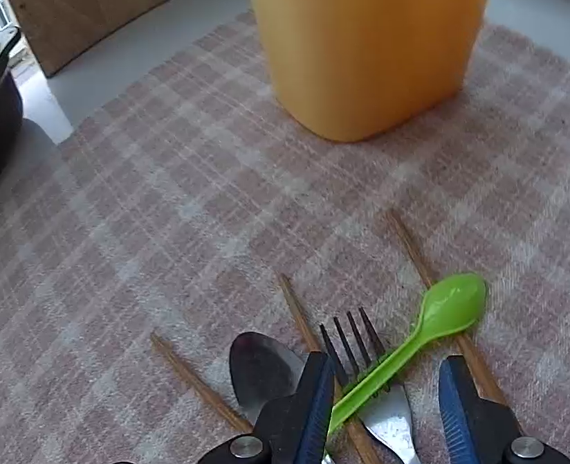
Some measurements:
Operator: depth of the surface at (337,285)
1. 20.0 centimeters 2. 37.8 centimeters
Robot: 1. 20.0 centimeters
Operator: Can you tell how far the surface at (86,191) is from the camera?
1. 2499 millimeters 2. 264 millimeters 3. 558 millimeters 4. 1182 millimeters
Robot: 2. 264 millimeters
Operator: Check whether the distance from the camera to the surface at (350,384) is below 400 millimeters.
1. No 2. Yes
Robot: 2. Yes
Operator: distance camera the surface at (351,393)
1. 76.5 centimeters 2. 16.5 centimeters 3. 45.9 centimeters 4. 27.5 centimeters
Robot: 2. 16.5 centimeters
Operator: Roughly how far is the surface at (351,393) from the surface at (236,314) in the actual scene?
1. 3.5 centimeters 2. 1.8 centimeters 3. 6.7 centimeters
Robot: 3. 6.7 centimeters
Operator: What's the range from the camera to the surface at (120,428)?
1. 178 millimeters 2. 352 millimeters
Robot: 1. 178 millimeters
